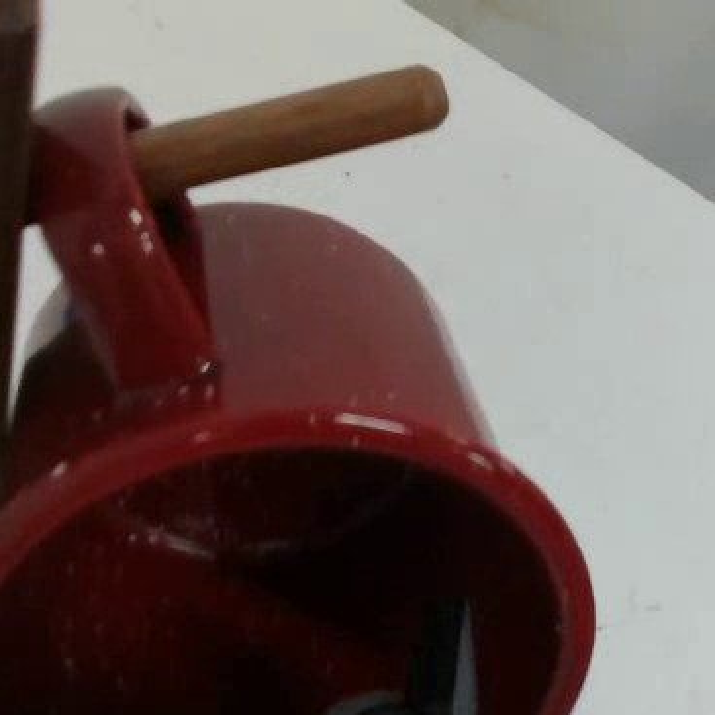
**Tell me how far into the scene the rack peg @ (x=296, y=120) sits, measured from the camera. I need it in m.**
0.169 m

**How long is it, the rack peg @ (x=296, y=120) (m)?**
0.045 m

